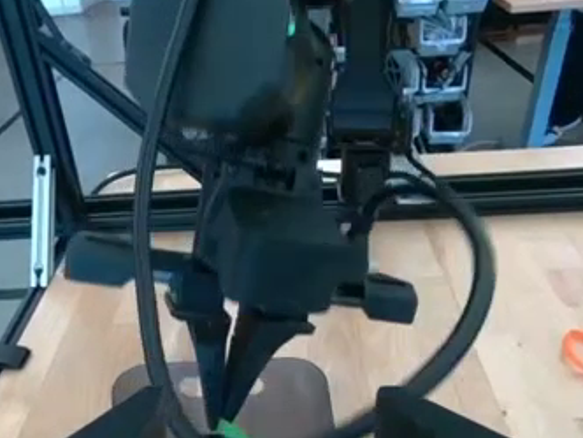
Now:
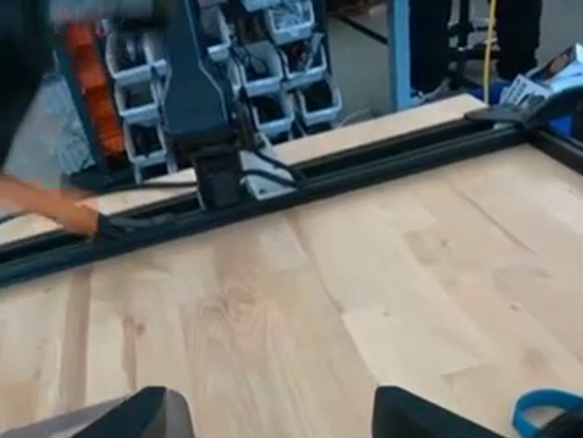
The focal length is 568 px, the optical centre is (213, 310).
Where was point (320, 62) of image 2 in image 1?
[460, 82]
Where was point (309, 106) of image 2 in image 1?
[437, 125]
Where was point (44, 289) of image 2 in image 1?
[171, 243]
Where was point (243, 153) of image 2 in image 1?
[394, 155]
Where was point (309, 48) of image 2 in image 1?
[453, 66]
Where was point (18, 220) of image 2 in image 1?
[160, 173]
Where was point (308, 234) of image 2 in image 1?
[443, 248]
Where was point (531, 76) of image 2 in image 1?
out of view
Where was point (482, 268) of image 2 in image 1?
out of view
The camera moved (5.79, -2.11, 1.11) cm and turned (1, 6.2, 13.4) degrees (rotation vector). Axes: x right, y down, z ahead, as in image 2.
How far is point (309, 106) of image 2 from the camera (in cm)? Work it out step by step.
Match in image 1: (437, 125)
Lens distortion: small
Without the rotation = (437, 125) rotated by (-1, -6.2, -13.4) degrees = (323, 103)
Disparity in x = 323 - 309 = 14 px
Pixels from centre = 323 - 213 = 110 px
Depth = (focal length × move right - pixels from centre × move ahead) / disparity = (568 × 5.79 - 110 × 1.11) / 14 = (3288.72 - 122.1) / 14 = 3166.62 / 14 = 226.2 cm
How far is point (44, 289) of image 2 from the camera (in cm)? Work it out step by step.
Match in image 1: (171, 243)
Lens distortion: small
Without the rotation = (171, 243) rotated by (-1, -6.2, -13.4) degrees = (96, 271)
Disparity in x = 96 - 44 = 52 px
Pixels from centre = 96 - 213 = -117 px
Depth = (focal length × move right - pixels from centre × move ahead) / disparity = (568 × 5.79 - (-117) × 1.11) / 52 = (3288.72 - (-129.87)) / 52 = 3418.59 / 52 = 65.7 cm
